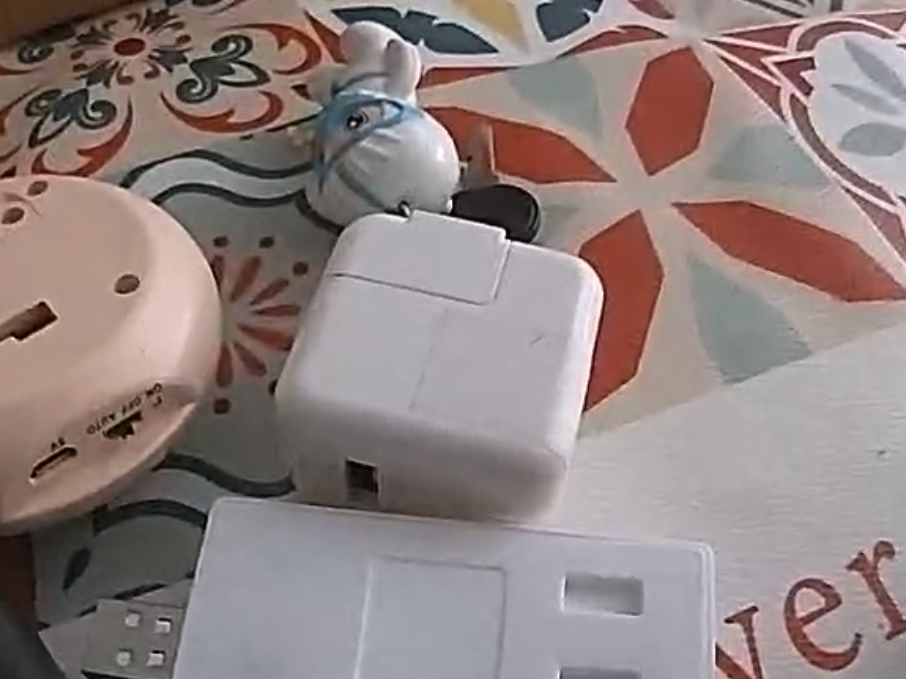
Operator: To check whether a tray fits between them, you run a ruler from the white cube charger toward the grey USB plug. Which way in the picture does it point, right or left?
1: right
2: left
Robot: 2
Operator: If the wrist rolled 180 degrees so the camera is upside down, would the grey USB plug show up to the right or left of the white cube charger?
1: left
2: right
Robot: 2
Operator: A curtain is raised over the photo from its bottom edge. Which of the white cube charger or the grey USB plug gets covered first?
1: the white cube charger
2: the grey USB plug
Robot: 2
